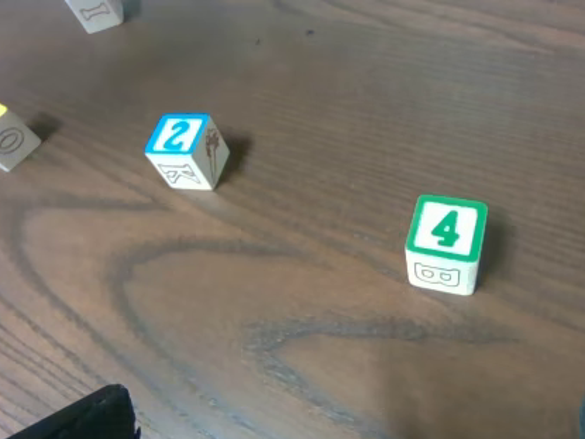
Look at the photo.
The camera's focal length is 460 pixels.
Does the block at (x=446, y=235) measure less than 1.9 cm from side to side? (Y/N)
N
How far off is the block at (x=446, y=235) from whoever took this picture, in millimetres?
around 187 mm
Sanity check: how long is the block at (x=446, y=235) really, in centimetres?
around 4.2 cm
